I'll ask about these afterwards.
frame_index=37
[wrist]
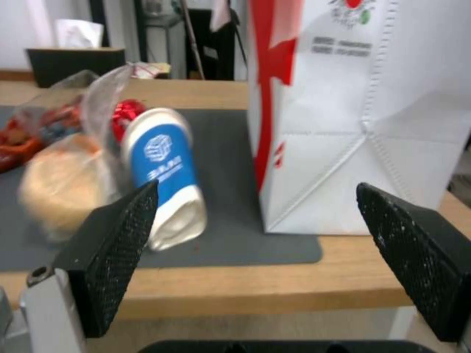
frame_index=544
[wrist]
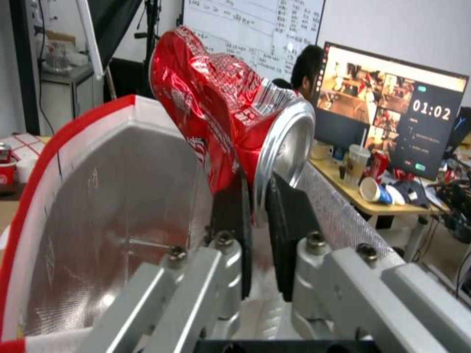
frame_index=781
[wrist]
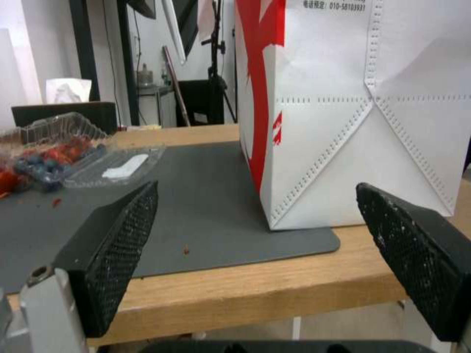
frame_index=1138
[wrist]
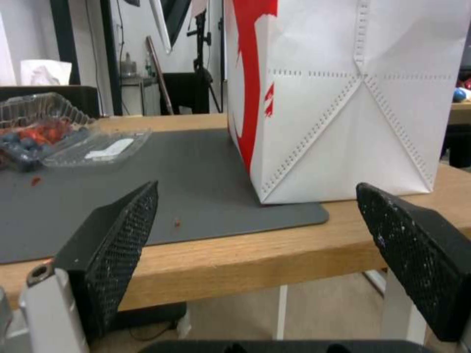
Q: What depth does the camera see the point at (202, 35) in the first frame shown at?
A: ~248.2 centimeters
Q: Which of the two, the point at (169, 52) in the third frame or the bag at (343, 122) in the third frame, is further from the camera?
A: the point at (169, 52) in the third frame
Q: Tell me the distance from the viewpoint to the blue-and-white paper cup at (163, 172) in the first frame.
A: ~26.3 centimeters
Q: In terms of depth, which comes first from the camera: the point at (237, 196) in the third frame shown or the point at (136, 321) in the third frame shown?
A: the point at (136, 321) in the third frame shown
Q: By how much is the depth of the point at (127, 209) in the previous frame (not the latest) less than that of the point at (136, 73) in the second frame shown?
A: 219.4 centimeters
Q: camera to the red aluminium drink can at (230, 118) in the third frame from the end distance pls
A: ~13.4 centimeters
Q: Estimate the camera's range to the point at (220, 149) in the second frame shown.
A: ~14.2 centimeters
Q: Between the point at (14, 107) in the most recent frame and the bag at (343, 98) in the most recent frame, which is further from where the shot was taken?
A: the point at (14, 107) in the most recent frame
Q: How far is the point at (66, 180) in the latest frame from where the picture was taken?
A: ~31.1 centimeters
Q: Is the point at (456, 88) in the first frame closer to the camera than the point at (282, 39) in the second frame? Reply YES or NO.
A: YES
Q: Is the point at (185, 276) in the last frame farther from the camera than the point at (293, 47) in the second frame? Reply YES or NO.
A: NO
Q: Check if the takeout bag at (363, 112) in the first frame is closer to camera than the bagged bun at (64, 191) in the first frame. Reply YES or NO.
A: YES
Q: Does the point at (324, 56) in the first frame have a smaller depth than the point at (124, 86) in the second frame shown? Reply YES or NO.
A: YES
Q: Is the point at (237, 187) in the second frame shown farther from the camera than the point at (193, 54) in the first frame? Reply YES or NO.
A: NO
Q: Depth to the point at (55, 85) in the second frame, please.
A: ~141.0 centimeters
